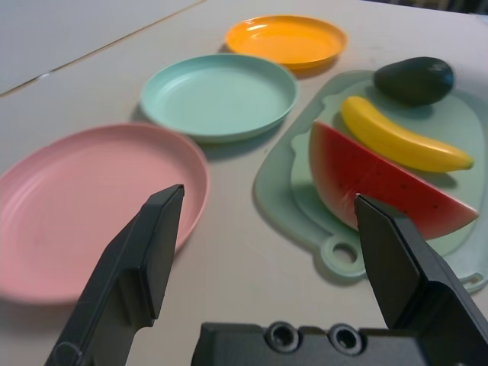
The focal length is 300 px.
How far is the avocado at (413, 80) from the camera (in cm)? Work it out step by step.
Actual span ≈ 5.9 cm
Edges: (409, 58), (419, 105)
Span in the image = √((419 - 409)² + (105 - 58)²) = 48 px
Distance from the camera = focal length × actual span / span in the image = 300 × 5.9 / 48 = 36.9 cm
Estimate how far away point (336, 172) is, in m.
0.24
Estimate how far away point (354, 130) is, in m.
0.34
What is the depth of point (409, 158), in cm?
29.8
